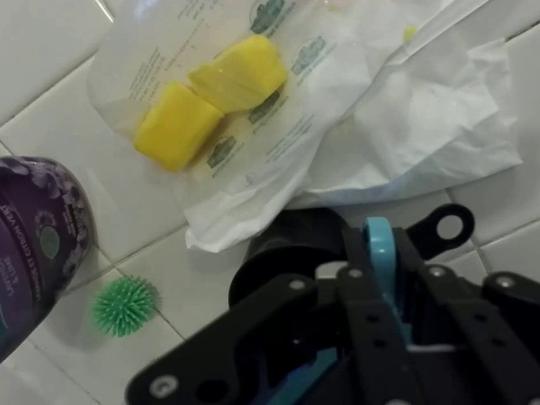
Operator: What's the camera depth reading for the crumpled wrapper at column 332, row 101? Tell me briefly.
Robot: It's 21.3 cm away.
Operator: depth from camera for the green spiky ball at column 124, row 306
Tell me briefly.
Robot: Somewhere near 28.4 cm.
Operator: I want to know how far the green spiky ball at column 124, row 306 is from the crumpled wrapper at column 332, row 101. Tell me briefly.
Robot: I get 19.2 cm.
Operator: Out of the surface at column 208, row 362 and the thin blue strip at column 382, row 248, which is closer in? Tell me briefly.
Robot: Closer: the surface at column 208, row 362
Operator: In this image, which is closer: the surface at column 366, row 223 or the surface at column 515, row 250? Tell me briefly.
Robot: That's the surface at column 366, row 223.
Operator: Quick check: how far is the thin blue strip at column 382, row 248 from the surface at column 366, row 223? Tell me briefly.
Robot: Straight line: 1.9 cm.
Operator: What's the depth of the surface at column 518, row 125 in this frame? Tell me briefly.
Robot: Roughly 22.6 cm from the viewpoint.
